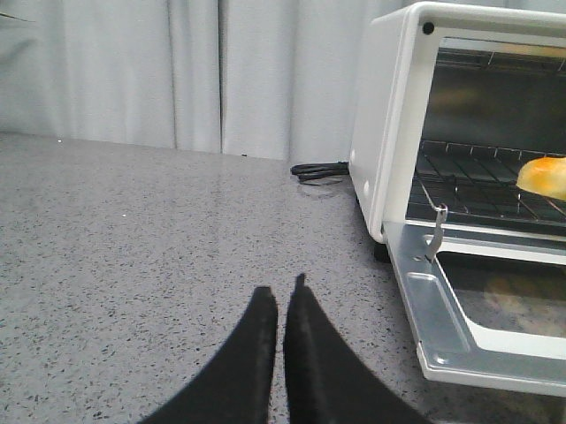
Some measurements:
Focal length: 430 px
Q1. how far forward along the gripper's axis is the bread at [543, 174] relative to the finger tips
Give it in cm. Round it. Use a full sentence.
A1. The forward offset of the bread at [543, 174] from the gripper's fingertips along the approach axis is 20 centimetres.

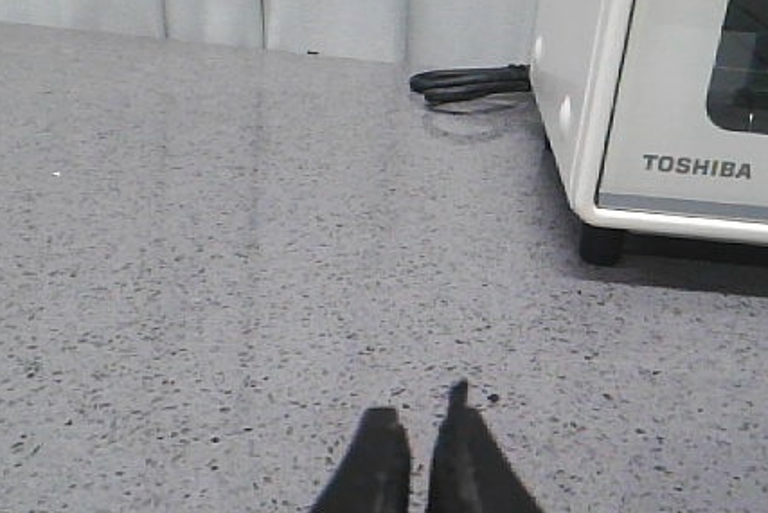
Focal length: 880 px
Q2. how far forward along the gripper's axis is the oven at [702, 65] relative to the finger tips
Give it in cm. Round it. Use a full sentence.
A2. The forward offset of the oven at [702, 65] from the gripper's fingertips along the approach axis is 21 centimetres.

